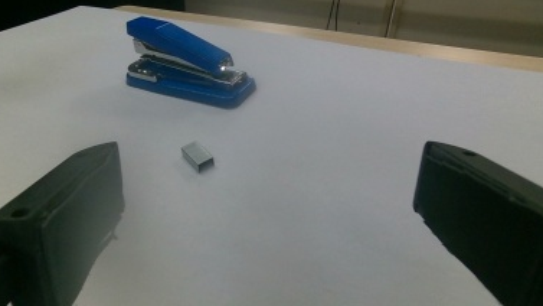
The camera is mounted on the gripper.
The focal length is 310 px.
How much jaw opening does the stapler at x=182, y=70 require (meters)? 0.057 metres.
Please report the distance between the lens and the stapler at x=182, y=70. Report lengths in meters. 0.297 metres.
